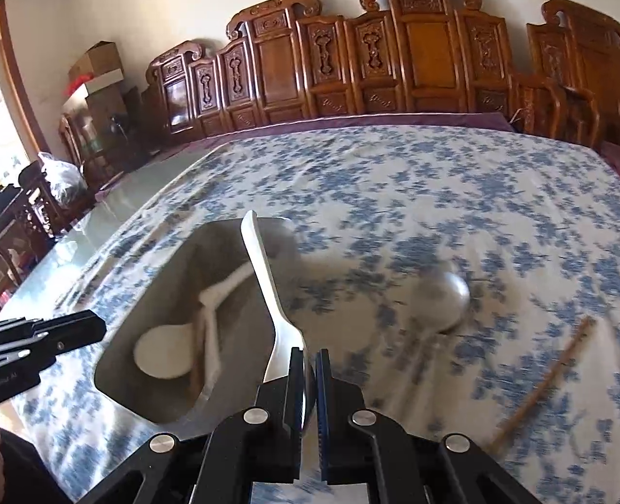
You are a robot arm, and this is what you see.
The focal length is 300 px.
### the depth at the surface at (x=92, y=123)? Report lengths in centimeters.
142.1 cm

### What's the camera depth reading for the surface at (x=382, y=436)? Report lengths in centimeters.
6.6 cm

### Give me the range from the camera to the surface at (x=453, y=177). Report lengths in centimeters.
39.1 cm

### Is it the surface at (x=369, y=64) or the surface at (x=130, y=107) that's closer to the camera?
the surface at (x=369, y=64)

